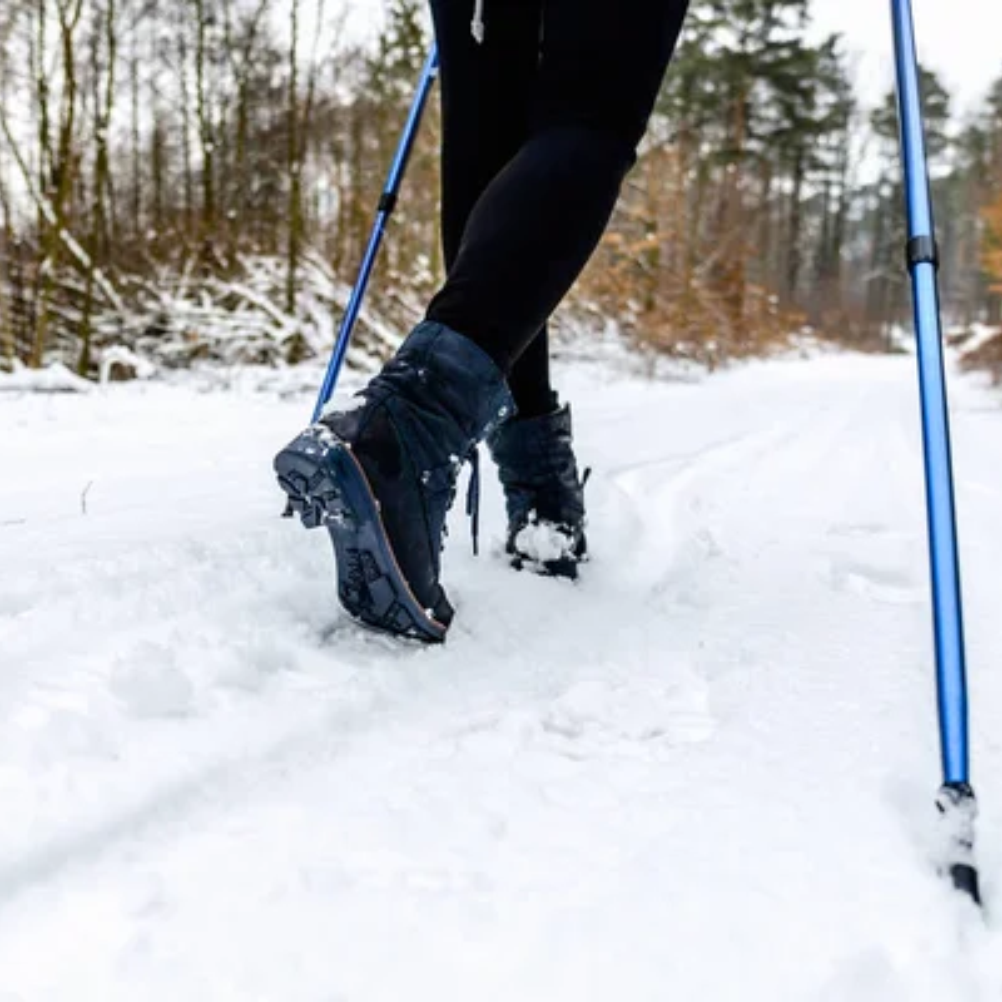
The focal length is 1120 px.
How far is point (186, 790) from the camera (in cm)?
72.1
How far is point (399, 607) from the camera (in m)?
0.951
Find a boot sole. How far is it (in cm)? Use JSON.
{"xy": [351, 534], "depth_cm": 91.2}
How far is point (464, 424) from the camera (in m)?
0.961
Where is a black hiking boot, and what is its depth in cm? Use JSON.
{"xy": [397, 477], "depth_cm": 91.7}
